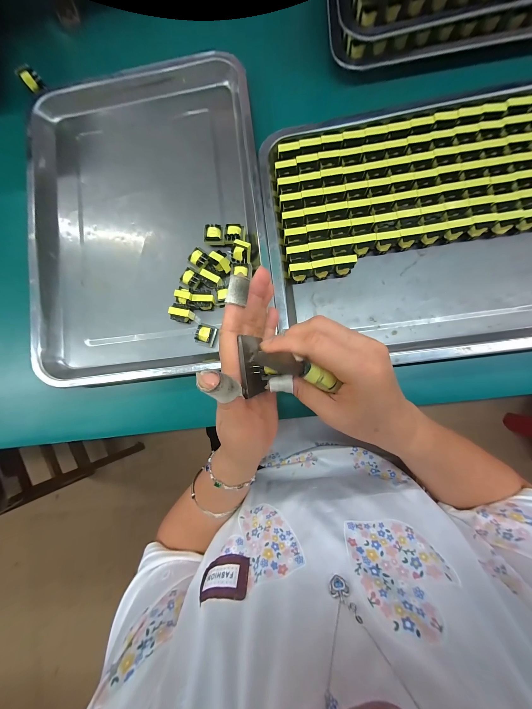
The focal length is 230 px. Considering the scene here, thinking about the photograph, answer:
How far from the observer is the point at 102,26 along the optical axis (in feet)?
1.067

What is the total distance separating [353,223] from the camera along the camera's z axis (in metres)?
0.253

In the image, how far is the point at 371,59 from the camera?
0.926 ft

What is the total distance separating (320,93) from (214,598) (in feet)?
1.820

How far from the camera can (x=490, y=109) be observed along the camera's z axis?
0.814 ft

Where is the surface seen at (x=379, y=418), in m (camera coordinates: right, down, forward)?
(0.080, 0.045, 0.163)

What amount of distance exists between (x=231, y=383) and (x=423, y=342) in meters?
0.222

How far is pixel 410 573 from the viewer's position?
0.172m

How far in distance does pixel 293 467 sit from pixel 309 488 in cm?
5.2

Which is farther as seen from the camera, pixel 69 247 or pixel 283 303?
pixel 69 247

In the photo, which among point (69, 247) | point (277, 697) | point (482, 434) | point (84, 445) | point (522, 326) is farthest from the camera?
point (482, 434)

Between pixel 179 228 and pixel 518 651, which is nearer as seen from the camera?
pixel 518 651

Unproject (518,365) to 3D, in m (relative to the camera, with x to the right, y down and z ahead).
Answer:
(0.556, 0.023, 0.511)

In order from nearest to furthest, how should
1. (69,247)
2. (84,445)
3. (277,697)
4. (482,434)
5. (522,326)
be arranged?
1. (277,697)
2. (522,326)
3. (69,247)
4. (84,445)
5. (482,434)

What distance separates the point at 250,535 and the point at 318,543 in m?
0.064

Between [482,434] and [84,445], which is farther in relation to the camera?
[482,434]

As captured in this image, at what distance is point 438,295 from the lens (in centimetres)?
26.2

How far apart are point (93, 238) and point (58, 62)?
274 millimetres

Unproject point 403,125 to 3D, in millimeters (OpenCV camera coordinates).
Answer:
(152, -253, 256)

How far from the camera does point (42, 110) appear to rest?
12.14 inches

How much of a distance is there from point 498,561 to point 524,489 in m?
0.096

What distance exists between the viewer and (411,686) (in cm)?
12.5

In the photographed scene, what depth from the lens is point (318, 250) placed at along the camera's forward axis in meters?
0.256
